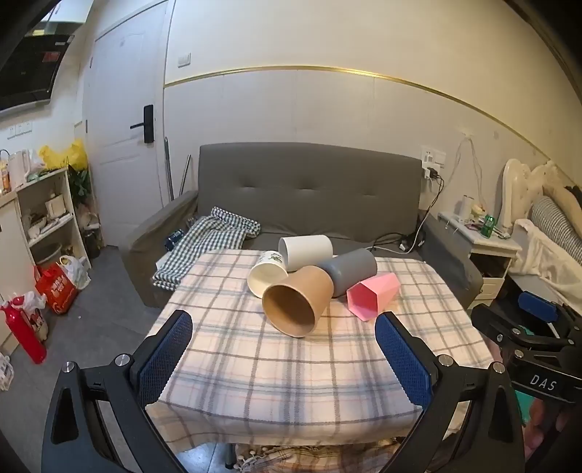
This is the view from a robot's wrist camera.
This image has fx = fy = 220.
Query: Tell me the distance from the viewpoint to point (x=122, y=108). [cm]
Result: 102.5 centimeters
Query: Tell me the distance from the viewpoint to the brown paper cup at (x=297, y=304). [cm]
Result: 38.0 centimeters
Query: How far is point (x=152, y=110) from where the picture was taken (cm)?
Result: 103.1 centimeters
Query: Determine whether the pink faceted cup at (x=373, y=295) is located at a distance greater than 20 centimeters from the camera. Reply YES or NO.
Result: YES
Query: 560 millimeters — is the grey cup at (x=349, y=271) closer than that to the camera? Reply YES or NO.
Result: YES
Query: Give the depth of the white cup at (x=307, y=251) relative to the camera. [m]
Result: 0.453 meters
